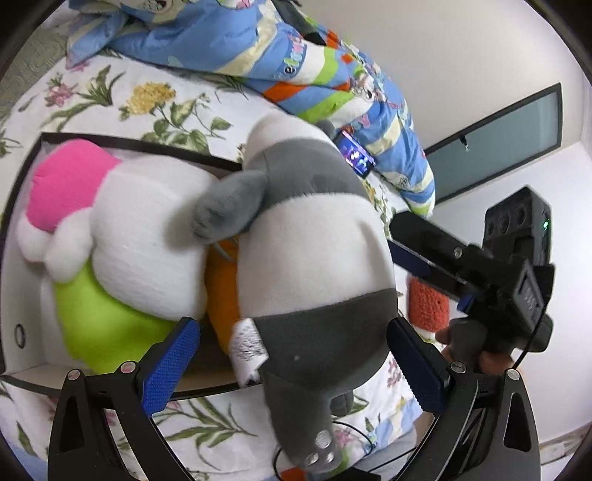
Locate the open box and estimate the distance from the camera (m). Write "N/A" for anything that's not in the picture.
111,143, 0.139 m

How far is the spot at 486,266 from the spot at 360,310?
0.072 m

